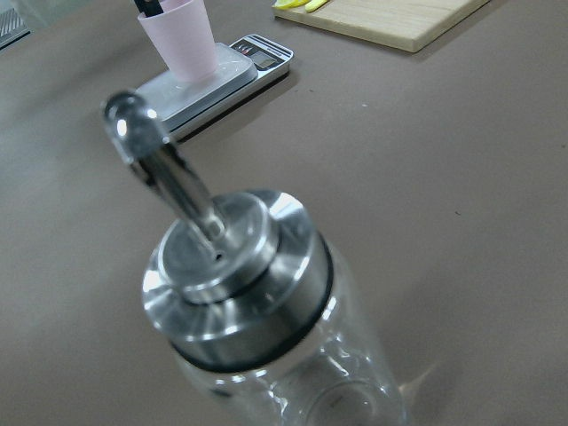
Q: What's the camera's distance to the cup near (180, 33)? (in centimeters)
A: About 43.7cm
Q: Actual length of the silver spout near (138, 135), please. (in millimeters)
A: About 40mm
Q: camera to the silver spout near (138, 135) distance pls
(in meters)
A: About 0.084m
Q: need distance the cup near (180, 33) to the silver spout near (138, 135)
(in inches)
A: About 15.8in
